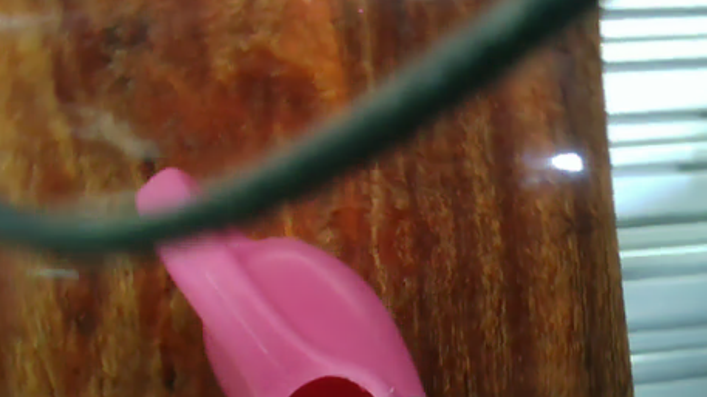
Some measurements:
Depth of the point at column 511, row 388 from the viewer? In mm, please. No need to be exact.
510
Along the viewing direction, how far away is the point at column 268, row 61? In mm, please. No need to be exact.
507
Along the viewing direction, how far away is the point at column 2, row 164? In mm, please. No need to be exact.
498
